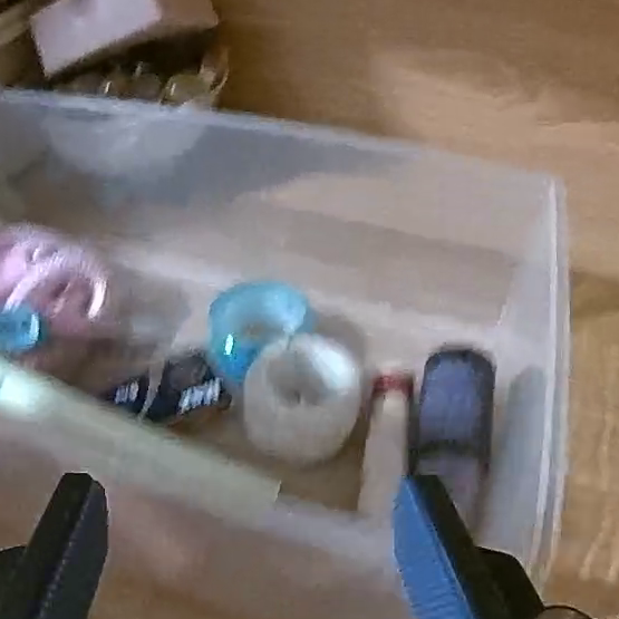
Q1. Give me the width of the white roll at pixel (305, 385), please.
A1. Best guess: 3.9cm.

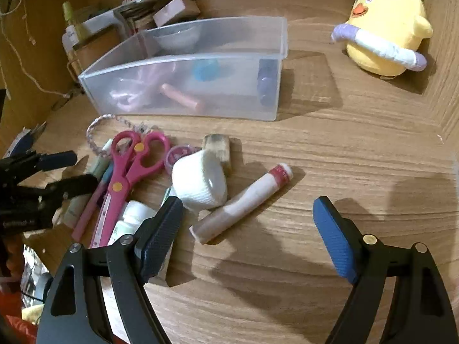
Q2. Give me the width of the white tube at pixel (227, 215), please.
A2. Best guess: 1.5cm.

